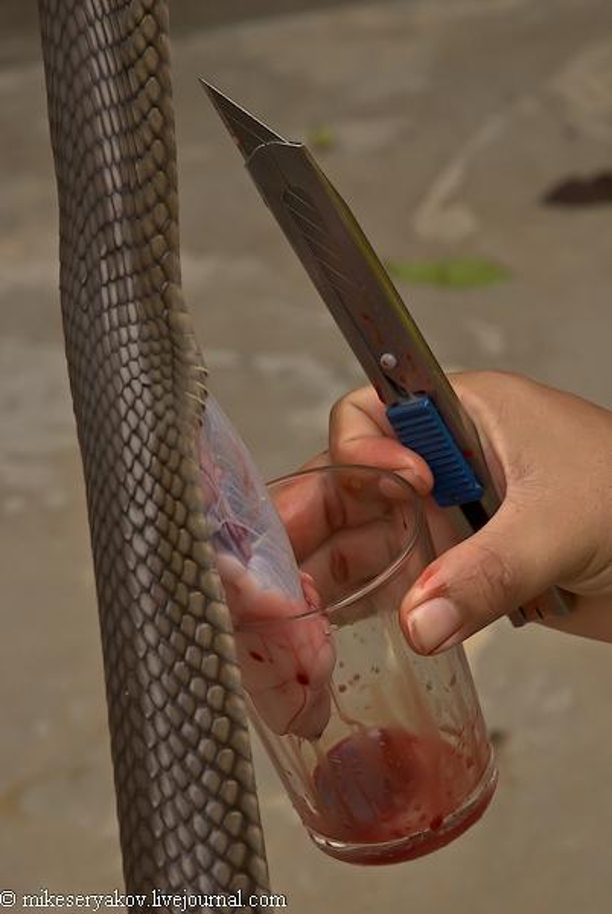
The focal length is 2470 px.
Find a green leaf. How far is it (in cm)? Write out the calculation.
Position in the image: (449, 273)
Opposite edges: (387, 268), (509, 274)
Span in pixels = sqrt((509 - 387)^2 + (274 - 268)^2) = 122 px
Real span ≈ 5.6 cm
Depth = focal length * real span / span in pixels = 2470 * 5.6 / 122 = 113.4 cm
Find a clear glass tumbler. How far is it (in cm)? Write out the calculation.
Position in the image: (363, 677)
Opposite edges: (323, 469), (396, 859)
Span in pixels = sqrt((396 - 323)^2 + (859 - 469)^2) = 397 px
Real span ≈ 8.5 cm
Depth = focal length * real span / span in pixels = 2470 * 8.5 / 397 = 52.9 cm
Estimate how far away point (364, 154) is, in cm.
131.7
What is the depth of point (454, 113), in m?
1.351
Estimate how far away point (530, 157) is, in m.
1.268
